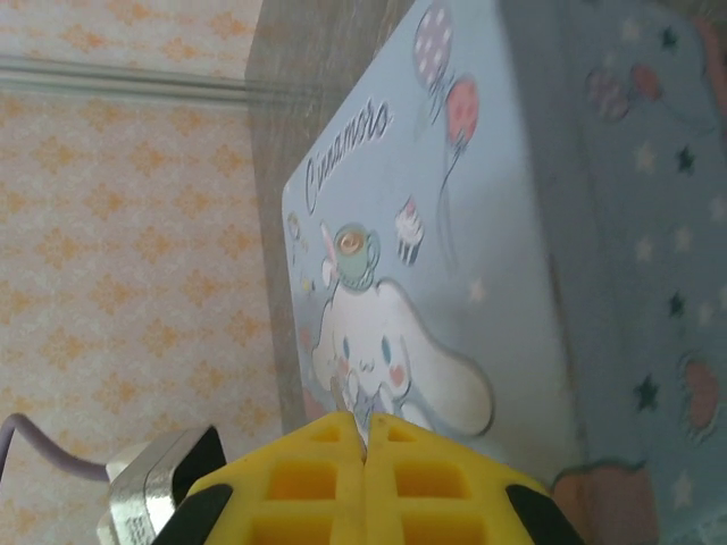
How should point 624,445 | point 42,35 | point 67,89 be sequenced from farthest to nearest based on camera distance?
point 67,89 > point 42,35 > point 624,445

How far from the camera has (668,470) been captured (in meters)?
0.080

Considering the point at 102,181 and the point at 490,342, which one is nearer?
the point at 490,342

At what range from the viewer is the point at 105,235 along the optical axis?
66.0 centimetres

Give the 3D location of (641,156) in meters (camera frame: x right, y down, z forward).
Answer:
(0.057, -0.024, 0.092)

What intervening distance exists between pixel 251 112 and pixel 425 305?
2.128 ft

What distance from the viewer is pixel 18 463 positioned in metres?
0.574

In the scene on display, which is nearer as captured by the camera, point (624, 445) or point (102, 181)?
point (624, 445)

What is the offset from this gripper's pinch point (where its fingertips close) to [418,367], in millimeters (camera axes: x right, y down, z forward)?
(13, -9, 24)

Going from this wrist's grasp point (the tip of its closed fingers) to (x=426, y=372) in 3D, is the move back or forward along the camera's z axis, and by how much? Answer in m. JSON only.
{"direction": "forward", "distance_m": 0.020}

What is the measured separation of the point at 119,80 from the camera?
0.683 metres

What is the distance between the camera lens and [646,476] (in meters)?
0.077

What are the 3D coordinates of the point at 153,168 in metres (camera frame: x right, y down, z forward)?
(-0.341, -0.160, 0.703)

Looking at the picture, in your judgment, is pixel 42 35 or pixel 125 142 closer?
pixel 42 35

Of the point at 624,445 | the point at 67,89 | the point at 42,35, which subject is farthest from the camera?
the point at 67,89

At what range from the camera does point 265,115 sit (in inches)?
23.19

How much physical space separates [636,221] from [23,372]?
738 mm

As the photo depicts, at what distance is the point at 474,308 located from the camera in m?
0.094

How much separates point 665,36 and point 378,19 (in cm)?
21.3

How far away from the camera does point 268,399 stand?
71.0 cm

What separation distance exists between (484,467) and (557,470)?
0.053ft

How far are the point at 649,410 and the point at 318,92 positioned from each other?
1.229 feet

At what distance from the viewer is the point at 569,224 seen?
0.259 feet

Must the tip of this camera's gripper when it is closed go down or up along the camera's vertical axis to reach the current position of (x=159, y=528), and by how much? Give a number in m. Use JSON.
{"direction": "down", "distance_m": 0.053}

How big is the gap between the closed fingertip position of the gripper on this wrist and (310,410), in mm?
133

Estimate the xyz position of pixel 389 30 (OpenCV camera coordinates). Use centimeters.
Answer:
(1.3, -14.6, 27.0)

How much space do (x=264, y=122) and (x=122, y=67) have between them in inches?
10.80
